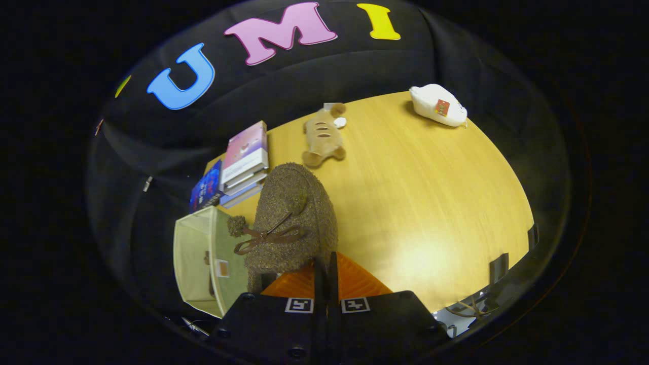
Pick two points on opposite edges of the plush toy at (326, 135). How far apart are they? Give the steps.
Real size ≈ 9.9 cm
Endpoints: (305, 135), (341, 135)
Size in the image = 341 - 305 = 36 px
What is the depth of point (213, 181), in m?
0.475
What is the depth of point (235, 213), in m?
0.466
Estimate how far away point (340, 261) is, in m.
0.120
